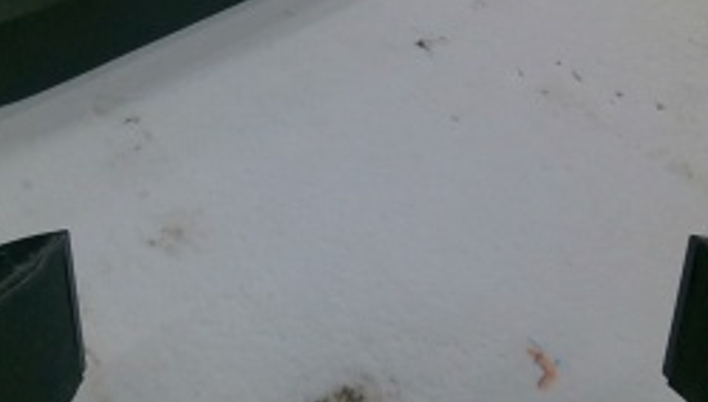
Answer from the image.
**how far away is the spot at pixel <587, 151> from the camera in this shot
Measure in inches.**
8.3 inches

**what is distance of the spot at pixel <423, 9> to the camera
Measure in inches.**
10.3 inches

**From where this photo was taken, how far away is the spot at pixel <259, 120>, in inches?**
8.4 inches

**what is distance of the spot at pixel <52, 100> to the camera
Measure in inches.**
8.5 inches

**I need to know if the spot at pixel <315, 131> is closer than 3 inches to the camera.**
no

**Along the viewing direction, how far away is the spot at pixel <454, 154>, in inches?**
8.1 inches

